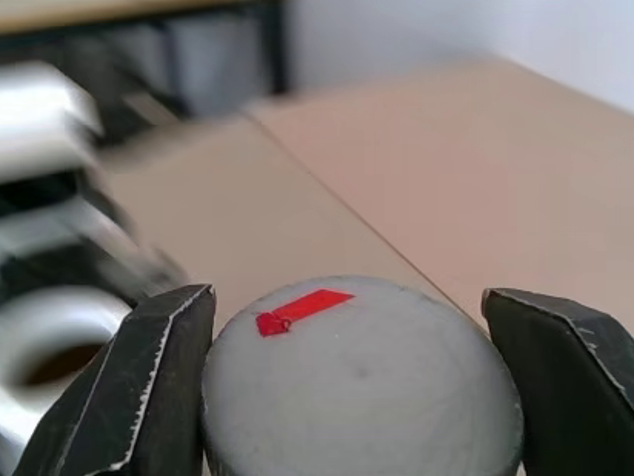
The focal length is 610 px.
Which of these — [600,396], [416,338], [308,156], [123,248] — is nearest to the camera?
[600,396]

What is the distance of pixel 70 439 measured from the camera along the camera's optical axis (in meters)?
0.060

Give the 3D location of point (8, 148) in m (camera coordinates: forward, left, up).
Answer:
(0.172, 0.089, 0.026)

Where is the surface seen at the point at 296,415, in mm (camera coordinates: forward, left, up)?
(80, 3, -24)

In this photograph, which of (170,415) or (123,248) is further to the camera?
(123,248)

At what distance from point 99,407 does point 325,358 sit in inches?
1.39

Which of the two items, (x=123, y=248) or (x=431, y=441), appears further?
(x=123, y=248)

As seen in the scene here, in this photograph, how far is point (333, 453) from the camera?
7.6 cm

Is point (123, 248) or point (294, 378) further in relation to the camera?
point (123, 248)

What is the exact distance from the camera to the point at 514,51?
84.8cm

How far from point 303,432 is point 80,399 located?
0.094ft

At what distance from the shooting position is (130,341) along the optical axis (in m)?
0.074

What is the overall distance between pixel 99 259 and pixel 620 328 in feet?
0.526

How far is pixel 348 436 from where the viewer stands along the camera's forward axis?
78 mm

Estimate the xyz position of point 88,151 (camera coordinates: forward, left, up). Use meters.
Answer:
(0.188, 0.071, 0.027)

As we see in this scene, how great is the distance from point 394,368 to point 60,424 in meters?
0.045

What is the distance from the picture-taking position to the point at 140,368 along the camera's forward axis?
68 millimetres

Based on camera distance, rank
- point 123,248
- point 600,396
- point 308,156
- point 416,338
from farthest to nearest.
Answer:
1. point 308,156
2. point 123,248
3. point 416,338
4. point 600,396

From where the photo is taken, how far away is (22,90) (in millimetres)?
167

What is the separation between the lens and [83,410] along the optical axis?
0.208 feet

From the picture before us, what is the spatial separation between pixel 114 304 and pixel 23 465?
5.13 inches

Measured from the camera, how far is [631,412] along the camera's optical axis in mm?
63
